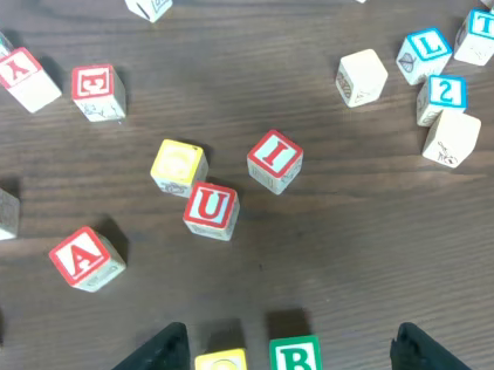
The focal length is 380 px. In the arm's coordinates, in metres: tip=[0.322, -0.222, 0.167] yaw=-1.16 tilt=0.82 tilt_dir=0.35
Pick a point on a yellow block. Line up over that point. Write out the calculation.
Yellow block: at (219, 367)
Spot straight below the gripper: (270, 352)
Offset right in the image ~ -0.030 m
Offset up in the image ~ -0.009 m
Image right, in the arm's axes = (cos(yaw), sin(yaw)) = (cos(-1.16), sin(-1.16)) = (0.399, -0.917)
Image up, in the arm's axes = (-sin(yaw), cos(yaw)) = (0.917, 0.399)
Move = offset right * image right + offset up * image up = -0.030 * (0.399, -0.917) + (-0.009) * (0.917, 0.399) = (-0.020, 0.024) m
Target = tip + move = (0.322, -0.222) + (-0.020, 0.024) = (0.302, -0.198) m
Length of the move = sqrt((-0.020)**2 + 0.024**2) = 0.031 m
Lined up already (within 0.02 m)? 0.031 >= 0.02, so no
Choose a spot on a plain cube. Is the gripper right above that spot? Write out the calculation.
Plain cube: at (362, 72)
Spot straight below the gripper: (270, 352)
Offset right in the image ~ 0.066 m
Offset up in the image ~ 0.208 m
Image right, in the arm's axes = (cos(yaw), sin(yaw)) = (cos(-1.16), sin(-1.16)) = (0.399, -0.917)
Image up, in the arm's axes = (-sin(yaw), cos(yaw)) = (0.917, 0.399)
Move = offset right * image right + offset up * image up = 0.066 * (0.399, -0.917) + 0.208 * (0.917, 0.399) = (0.217, 0.022) m
Target = tip + move = (0.322, -0.222) + (0.217, 0.022) = (0.539, -0.200) m
Length of the move = sqrt(0.217**2 + 0.022**2) = 0.218 m
Lined up (within 0.02 m)? 0.218 >= 0.02, so no
